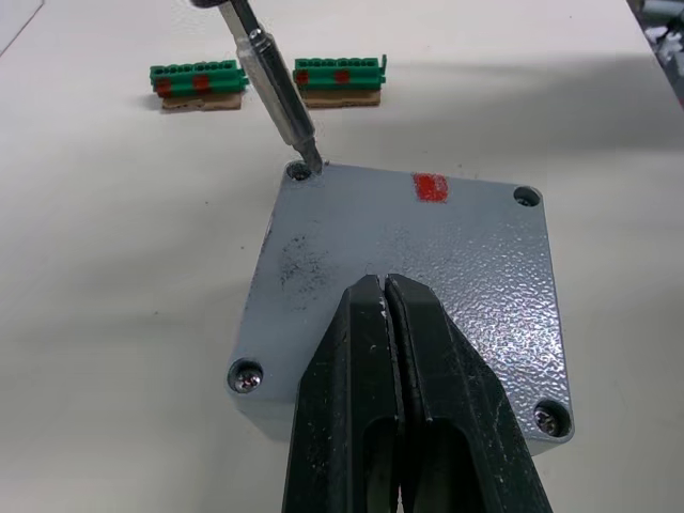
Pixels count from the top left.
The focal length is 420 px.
The lid at column 428, row 258 lies at roughly 10.8 cm from the camera.
From the lens, point column 410, row 202 is about 11.8 cm away.
From the lid at column 428, row 258 to point column 251, row 25 it is 6.6 cm.
In this photo, of point column 532, row 379 and point column 197, row 88, the one closer to the camera is point column 532, row 379.
